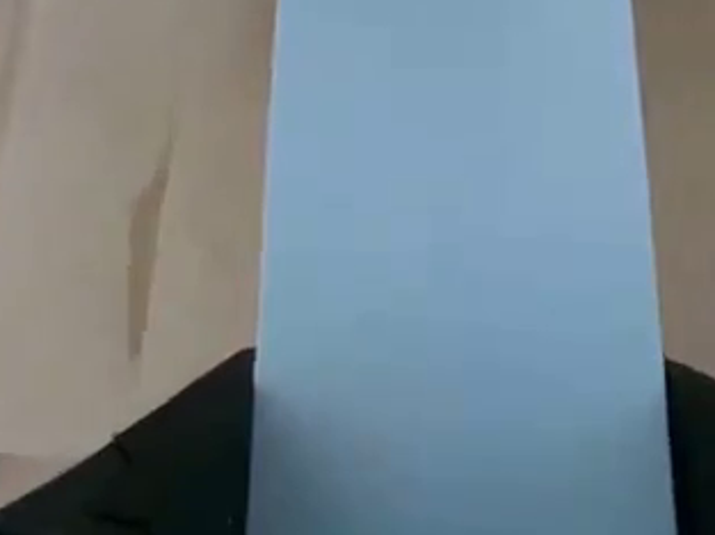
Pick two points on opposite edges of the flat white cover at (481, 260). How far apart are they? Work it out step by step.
Real span ≈ 4.7 cm
Edge pixels: (261, 260), (654, 260)
Apparent span = 654 − 261 = 393 px
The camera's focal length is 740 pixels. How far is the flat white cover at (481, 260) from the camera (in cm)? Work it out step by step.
Depth = focal length × real span ÷ apparent span = 740 × 4.7 ÷ 393 = 8.8 cm
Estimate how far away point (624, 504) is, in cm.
7.9
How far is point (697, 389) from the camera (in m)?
0.089
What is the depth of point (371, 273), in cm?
8.8
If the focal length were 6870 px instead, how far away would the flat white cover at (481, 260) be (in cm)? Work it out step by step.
Depth = focal length × real span ÷ apparent span = 6870 × 4.7 ÷ 393 = 82.2 cm
